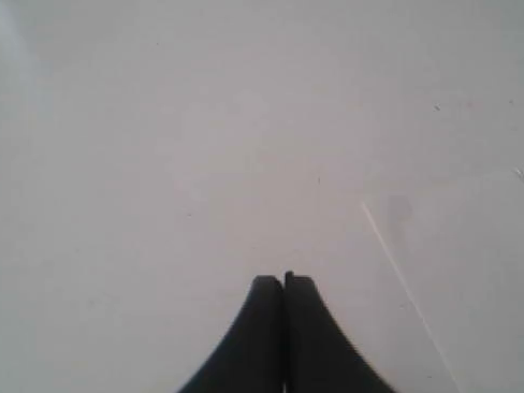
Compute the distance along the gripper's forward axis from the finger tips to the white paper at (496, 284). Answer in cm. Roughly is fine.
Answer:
14cm.
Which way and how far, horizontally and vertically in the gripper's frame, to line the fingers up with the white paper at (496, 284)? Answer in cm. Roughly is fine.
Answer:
Right 11cm; down 8cm.
